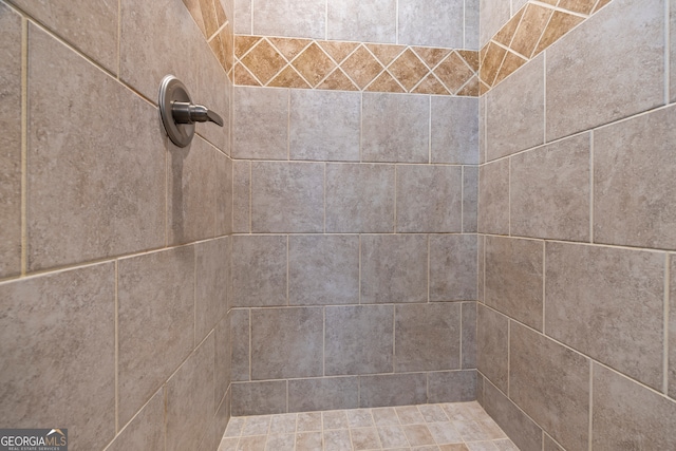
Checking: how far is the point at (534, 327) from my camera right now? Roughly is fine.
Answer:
97 centimetres
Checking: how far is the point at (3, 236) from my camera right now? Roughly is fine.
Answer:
39 centimetres
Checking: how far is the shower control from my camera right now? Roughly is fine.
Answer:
70 centimetres
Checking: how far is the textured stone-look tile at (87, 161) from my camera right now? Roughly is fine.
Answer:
49 centimetres
